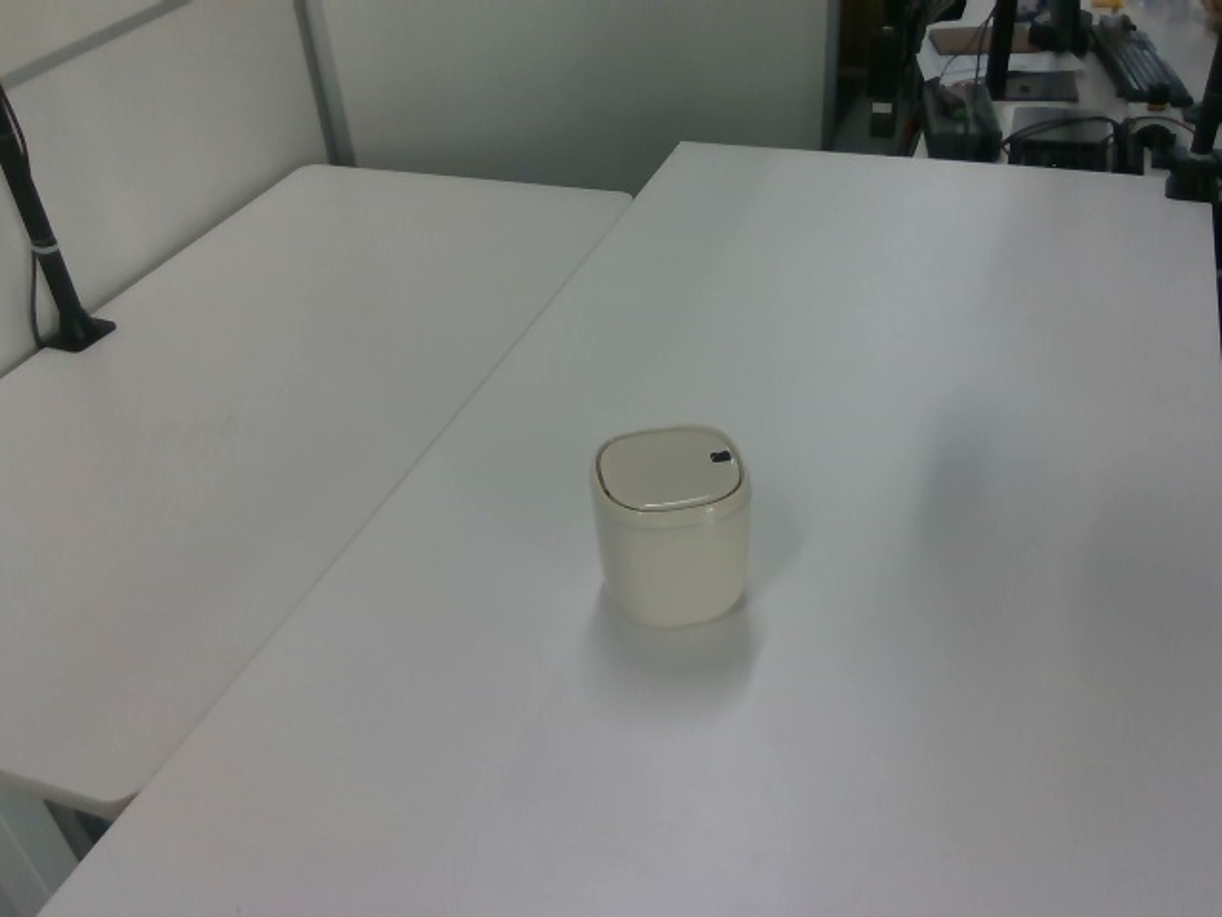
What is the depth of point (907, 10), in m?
0.987
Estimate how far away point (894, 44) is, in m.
0.975
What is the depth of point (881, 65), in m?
0.988
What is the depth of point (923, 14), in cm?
102.6
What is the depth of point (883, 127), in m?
1.040
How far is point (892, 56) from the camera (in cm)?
98.0
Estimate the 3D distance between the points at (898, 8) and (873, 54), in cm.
4.4
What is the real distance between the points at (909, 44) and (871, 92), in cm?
5.6
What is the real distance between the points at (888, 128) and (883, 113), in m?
0.015
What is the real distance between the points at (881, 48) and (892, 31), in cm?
1.6
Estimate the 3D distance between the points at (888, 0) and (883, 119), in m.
0.099
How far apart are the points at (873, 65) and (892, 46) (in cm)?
2.2
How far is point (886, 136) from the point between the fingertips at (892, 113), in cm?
4.9
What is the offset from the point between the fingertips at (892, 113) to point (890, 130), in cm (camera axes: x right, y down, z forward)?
-1.2, 2.8, -4.2
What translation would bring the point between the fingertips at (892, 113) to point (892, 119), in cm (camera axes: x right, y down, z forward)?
-1.2, 1.9, -4.8
